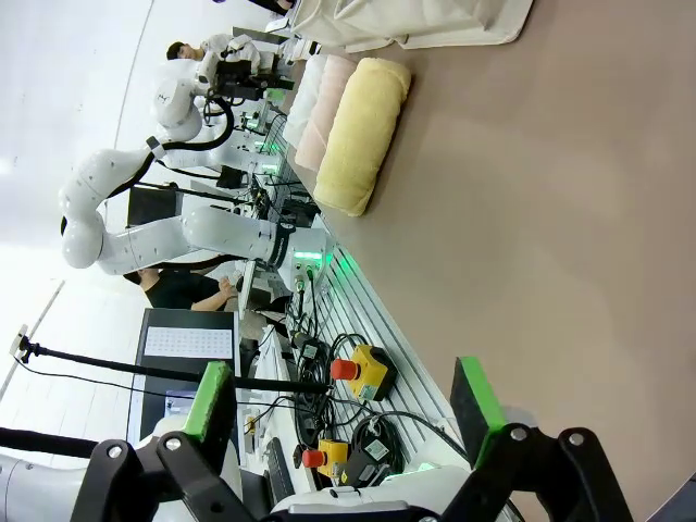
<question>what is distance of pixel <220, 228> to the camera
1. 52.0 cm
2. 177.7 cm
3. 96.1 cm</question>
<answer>3</answer>
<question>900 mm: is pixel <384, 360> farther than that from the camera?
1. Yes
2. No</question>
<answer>2</answer>
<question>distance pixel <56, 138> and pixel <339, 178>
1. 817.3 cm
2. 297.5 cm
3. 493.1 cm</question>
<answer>3</answer>
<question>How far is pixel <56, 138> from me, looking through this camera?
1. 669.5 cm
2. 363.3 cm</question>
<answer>2</answer>
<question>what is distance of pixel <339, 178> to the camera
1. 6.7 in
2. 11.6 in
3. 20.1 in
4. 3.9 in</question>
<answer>3</answer>
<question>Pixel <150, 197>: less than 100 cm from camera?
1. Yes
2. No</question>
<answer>2</answer>
